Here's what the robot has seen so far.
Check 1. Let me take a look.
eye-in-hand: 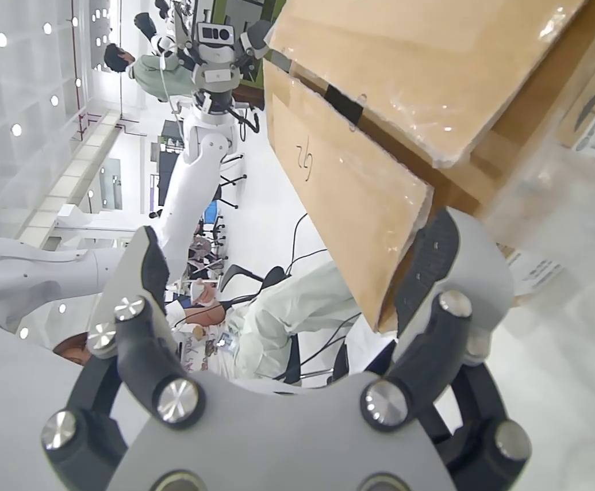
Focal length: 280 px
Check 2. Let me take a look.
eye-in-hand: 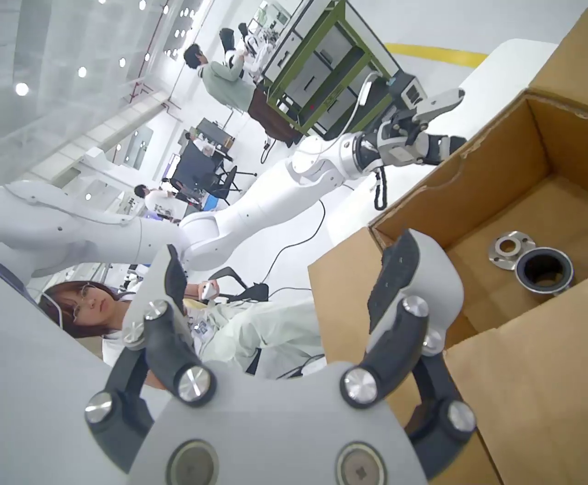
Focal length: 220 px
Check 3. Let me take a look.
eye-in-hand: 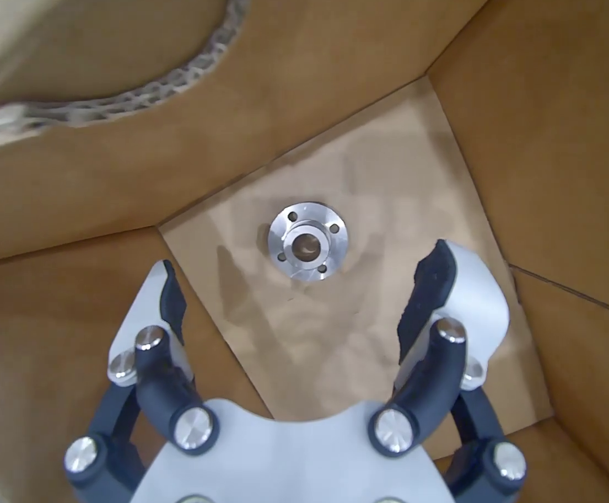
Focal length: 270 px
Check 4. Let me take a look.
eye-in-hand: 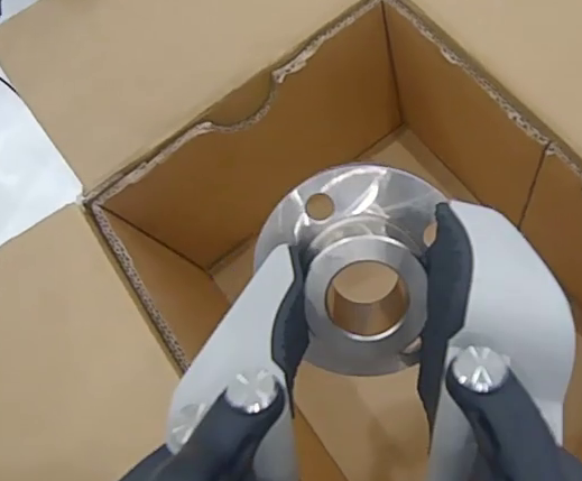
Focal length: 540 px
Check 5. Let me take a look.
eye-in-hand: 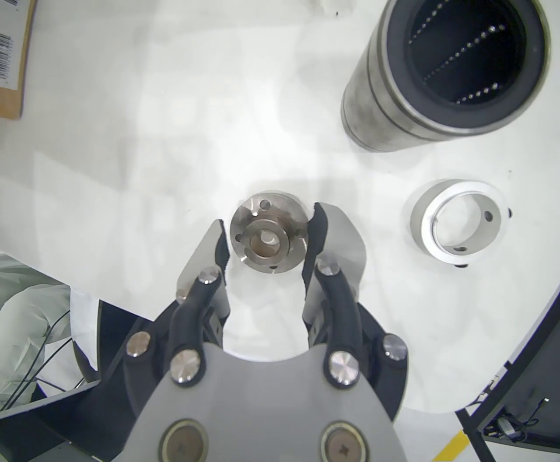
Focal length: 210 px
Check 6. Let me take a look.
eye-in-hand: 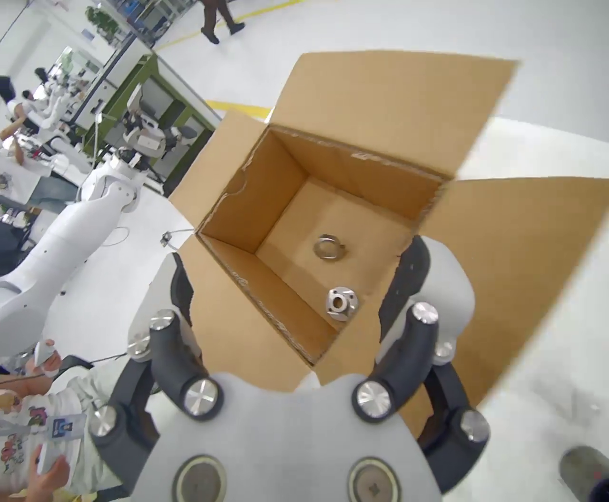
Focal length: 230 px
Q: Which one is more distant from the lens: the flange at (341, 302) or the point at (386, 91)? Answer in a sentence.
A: I'd go with the flange at (341, 302).
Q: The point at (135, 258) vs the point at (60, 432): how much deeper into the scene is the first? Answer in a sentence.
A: That's about 1.475 m.
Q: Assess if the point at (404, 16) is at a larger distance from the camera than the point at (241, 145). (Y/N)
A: Y
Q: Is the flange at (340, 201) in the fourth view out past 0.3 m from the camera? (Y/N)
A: N
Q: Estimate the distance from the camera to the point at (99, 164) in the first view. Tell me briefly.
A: Looks like 5.237 m.
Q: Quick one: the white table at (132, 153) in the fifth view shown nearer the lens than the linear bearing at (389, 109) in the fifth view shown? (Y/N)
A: N
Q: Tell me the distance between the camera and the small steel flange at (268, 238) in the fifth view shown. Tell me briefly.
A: 0.125 m, roughly.
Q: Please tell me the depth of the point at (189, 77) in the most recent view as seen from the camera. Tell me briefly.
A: 2.980 m, roughly.
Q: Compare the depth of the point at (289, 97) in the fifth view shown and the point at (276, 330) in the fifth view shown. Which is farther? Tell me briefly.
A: the point at (276, 330) in the fifth view shown
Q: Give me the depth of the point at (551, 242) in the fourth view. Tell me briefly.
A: Around 0.356 m.
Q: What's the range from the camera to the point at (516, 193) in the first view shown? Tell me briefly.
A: Estimated at 0.118 m.
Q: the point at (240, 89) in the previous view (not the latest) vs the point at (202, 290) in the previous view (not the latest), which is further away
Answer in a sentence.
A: That would be the point at (240, 89) in the previous view (not the latest).
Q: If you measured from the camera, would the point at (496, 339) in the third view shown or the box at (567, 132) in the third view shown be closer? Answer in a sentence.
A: The nearer one is the point at (496, 339) in the third view shown.
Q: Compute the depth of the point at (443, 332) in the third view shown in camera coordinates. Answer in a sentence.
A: It's about 0.073 m away.
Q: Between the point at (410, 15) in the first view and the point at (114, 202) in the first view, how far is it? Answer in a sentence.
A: It's about 6.632 m.
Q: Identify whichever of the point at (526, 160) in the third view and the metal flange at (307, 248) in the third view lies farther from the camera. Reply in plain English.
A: The metal flange at (307, 248) in the third view, by depth.
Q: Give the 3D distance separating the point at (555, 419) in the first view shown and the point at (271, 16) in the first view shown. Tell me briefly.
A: Straight line: 1.887 m.
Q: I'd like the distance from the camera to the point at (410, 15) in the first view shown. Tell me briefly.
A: 0.120 m, roughly.
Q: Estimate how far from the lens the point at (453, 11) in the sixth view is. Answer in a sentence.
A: It's roughly 1.240 m from the lens.
